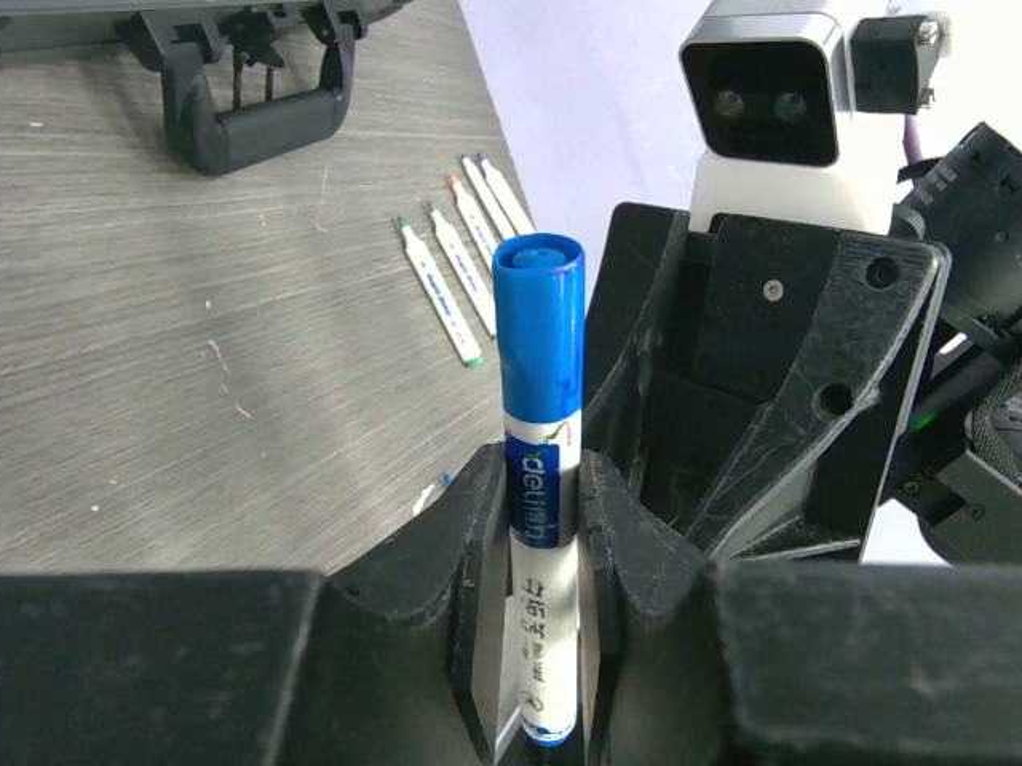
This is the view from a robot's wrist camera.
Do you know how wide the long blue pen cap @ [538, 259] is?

1.4 cm

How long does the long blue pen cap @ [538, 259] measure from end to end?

3.3 cm

